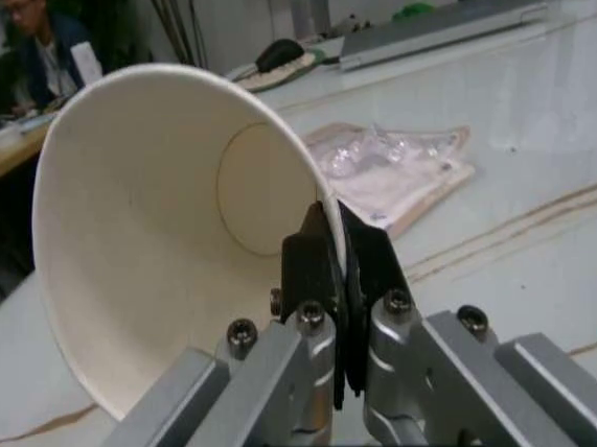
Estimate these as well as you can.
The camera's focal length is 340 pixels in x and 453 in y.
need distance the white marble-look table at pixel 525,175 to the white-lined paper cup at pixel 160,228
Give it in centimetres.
about 26.3 cm

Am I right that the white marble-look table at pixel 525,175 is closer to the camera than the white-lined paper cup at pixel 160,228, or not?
no

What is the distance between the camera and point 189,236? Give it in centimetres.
about 19.0 cm

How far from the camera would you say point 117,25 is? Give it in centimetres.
about 234.1 cm

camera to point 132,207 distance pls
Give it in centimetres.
about 16.9 cm

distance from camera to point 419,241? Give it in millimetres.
about 240 mm

